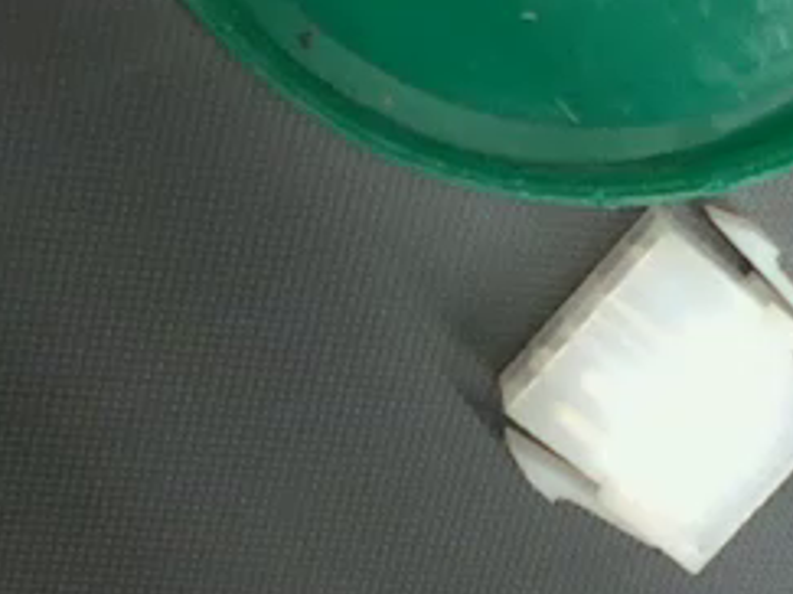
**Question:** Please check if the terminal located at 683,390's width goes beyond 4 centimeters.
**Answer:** No

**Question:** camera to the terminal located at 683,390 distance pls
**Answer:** 18.0 centimeters

